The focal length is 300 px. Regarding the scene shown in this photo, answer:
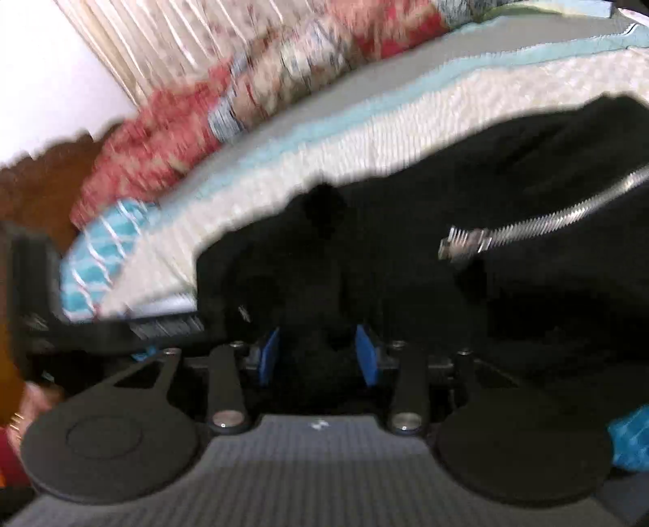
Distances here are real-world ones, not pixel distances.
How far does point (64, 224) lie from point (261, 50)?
35.89 inches

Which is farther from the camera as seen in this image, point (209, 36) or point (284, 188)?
point (209, 36)

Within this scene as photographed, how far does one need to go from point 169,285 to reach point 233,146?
45.7 cm

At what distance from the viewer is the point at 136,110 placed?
1.241 m

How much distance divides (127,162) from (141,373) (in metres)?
1.055

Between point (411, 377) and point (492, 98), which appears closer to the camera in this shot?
point (411, 377)

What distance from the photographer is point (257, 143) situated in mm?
598

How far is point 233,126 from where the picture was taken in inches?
26.25

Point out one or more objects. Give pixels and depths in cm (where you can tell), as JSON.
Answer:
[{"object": "black pants", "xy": [466, 211]}, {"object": "teal pillow", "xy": [97, 251], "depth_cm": 67.1}, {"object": "zipper", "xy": [527, 226]}]

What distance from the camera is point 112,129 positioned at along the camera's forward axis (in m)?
1.068

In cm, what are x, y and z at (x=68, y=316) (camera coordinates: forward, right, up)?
(54.2, -61.2, -14.1)

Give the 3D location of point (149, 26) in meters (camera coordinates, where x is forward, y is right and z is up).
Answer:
(0.936, -0.804, 1.103)

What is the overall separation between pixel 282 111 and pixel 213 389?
68.6 centimetres

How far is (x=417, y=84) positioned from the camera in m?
0.366

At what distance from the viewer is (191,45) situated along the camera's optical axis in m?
1.038

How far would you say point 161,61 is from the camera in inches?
42.70

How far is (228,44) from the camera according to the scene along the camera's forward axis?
40.76 inches

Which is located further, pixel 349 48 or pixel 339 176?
pixel 349 48
